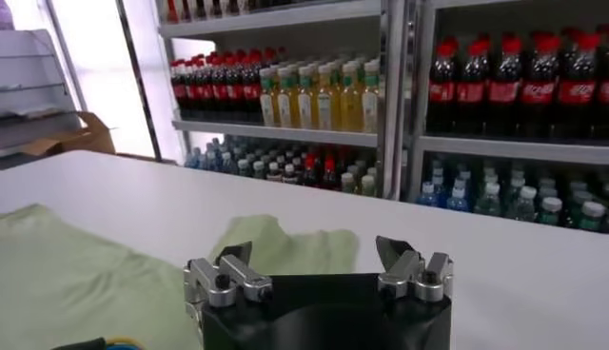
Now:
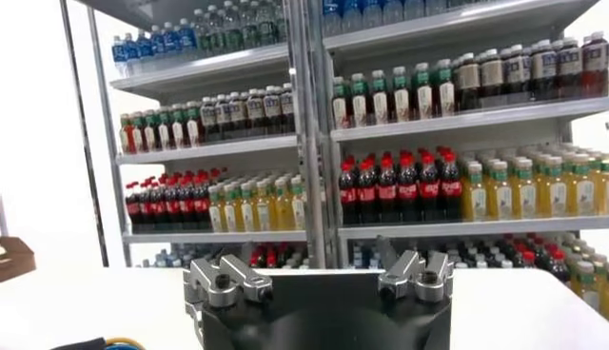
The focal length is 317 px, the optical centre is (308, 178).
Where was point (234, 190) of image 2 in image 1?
[290, 76]
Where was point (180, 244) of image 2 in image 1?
[231, 136]
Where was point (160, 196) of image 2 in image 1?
[206, 78]
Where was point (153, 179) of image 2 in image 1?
[201, 57]
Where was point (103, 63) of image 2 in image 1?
out of view
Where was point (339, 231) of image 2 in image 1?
[417, 140]
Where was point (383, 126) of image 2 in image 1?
out of view
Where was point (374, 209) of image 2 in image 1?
[477, 115]
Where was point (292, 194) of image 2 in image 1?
[364, 85]
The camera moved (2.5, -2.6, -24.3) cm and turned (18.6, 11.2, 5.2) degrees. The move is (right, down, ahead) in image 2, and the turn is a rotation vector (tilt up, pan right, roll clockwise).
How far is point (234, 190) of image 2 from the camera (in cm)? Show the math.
In image 1: (290, 76)
Lens distortion: small
Without the rotation = (290, 76) rotated by (-18.6, -11.2, -5.2) degrees = (224, 186)
Parallax in x = 224 - 234 = -10 px
Pixels from centre = 224 - 308 = -84 px
Depth = (focal length * move right - pixels from centre * move ahead) / parallax = (317 * 2.5 - (-84) * (-24.3)) / (-10) = (792.5 - 2041.2) / (-10) = -1248.7 / (-10) = 124.9 cm
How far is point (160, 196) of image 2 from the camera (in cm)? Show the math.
In image 1: (206, 78)
Lens distortion: small
Without the rotation = (206, 78) rotated by (-18.6, -11.2, -5.2) degrees = (134, 193)
Parallax in x = 134 - 160 = -26 px
Pixels from centre = 134 - 308 = -174 px
Depth = (focal length * move right - pixels from centre * move ahead) / parallax = (317 * 2.5 - (-174) * (-24.3)) / (-26) = (792.5 - 4228.2) / (-26) = -3435.7 / (-26) = 132.1 cm
